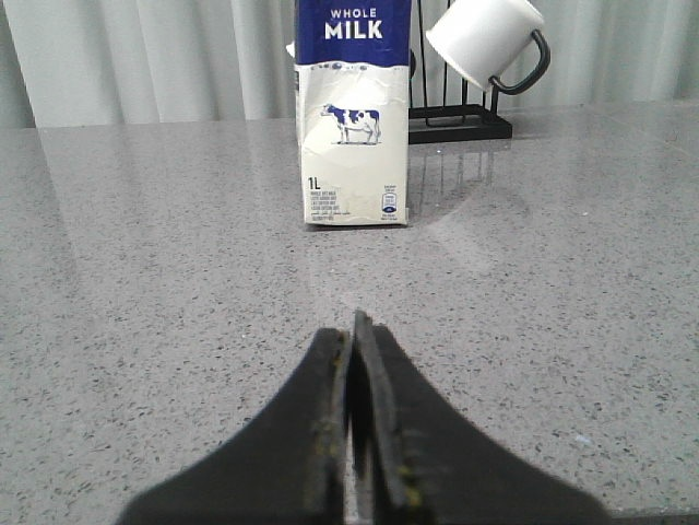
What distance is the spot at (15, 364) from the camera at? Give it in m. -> Around 0.256 m
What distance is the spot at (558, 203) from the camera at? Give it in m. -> Around 0.415 m
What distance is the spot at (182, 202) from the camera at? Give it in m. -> Around 0.452 m
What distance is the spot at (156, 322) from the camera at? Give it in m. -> Around 0.285 m
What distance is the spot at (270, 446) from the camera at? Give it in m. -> Around 0.070 m
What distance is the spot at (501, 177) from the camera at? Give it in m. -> Around 0.478 m
